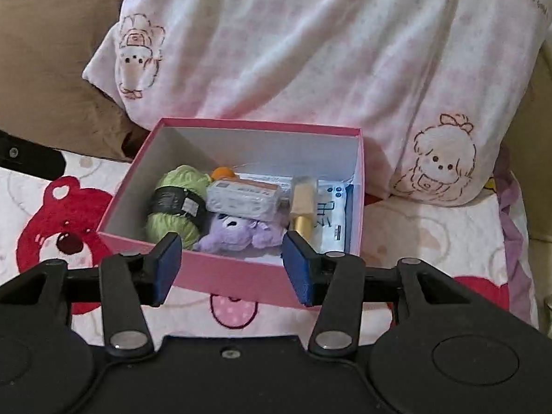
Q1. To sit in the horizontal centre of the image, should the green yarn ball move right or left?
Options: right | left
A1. right

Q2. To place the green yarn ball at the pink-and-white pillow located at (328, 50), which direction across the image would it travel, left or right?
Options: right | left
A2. right

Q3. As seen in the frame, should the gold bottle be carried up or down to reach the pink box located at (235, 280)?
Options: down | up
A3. down

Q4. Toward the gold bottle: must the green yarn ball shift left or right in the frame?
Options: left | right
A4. right

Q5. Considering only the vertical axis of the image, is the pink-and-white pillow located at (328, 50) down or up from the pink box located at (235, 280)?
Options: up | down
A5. up

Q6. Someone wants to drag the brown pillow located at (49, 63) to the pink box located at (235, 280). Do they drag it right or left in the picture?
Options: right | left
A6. right

